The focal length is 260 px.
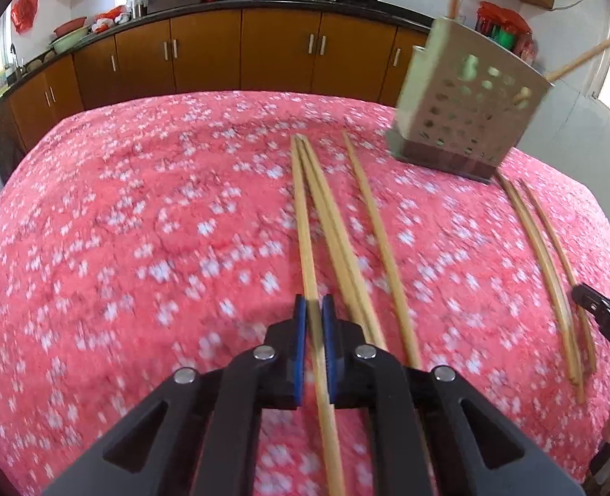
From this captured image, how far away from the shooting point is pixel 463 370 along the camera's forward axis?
114 millimetres

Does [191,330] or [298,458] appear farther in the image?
[191,330]

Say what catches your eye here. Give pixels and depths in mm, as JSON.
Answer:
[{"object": "pink flowered cloth", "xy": [148, 240], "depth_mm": 142}, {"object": "grey perforated holder", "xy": [465, 106], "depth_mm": 166}]

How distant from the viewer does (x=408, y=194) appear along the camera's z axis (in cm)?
19.3

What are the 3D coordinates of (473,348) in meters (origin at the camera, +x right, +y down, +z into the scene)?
(0.101, 0.062, 0.122)

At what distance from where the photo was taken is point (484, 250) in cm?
16.8

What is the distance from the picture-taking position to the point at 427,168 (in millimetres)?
223

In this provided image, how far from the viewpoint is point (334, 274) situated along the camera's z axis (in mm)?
145

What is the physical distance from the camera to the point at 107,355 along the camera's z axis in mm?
98

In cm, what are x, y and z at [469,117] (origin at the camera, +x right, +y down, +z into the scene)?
(14.8, -11.7, 17.4)

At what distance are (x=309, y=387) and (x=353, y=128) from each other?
0.241 meters

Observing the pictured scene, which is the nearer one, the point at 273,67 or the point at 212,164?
the point at 212,164

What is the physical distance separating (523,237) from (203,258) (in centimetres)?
28.0

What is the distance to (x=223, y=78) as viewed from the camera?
1105mm

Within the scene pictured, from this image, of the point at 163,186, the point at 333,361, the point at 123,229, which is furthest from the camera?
the point at 163,186

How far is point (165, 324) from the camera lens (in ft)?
0.379

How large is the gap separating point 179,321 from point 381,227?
134 mm

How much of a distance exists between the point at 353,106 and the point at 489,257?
9.15 inches
